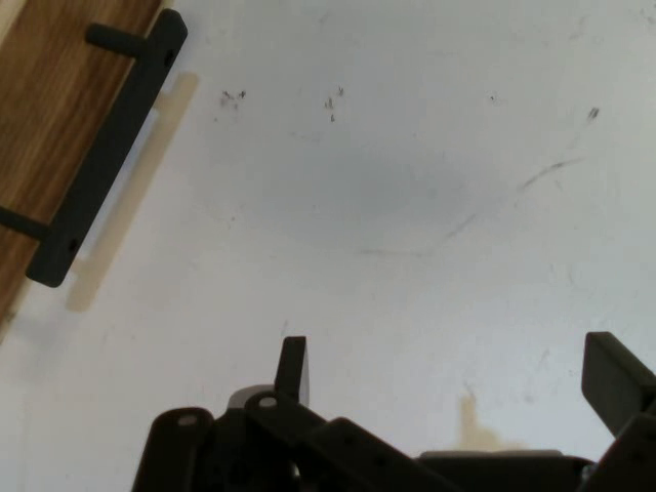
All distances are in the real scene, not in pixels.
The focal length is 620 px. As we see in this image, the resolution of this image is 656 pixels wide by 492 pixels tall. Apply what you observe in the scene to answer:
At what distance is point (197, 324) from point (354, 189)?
13.3cm

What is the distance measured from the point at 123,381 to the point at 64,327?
0.186 feet

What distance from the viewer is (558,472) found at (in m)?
0.107

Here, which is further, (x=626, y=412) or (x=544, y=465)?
(x=626, y=412)

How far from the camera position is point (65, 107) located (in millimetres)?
388

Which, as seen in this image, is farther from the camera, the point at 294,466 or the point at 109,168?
the point at 109,168

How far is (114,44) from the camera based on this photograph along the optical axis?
0.380 m

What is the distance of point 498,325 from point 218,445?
0.273 meters

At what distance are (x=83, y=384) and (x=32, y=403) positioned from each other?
35 millimetres

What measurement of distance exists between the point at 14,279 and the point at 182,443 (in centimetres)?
33.7

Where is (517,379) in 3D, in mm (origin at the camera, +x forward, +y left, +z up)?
(355, -107, -77)

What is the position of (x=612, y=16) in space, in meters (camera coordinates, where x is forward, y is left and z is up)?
(0.406, -0.184, 0.149)

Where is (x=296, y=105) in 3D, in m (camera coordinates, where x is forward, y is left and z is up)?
(0.425, 0.022, 0.096)

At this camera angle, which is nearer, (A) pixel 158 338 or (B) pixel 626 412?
(B) pixel 626 412

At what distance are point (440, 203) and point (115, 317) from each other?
221mm

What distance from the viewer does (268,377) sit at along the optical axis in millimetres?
377

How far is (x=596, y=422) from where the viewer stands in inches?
13.52

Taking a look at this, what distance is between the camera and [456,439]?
1.154 feet

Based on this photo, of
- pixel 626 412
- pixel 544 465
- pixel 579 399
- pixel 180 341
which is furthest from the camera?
pixel 180 341

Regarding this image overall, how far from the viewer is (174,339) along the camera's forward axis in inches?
15.49

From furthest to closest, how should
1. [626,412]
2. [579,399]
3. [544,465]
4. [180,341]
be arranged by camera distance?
[180,341] > [579,399] > [626,412] > [544,465]

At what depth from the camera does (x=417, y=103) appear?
411 mm

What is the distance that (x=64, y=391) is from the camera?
395 millimetres
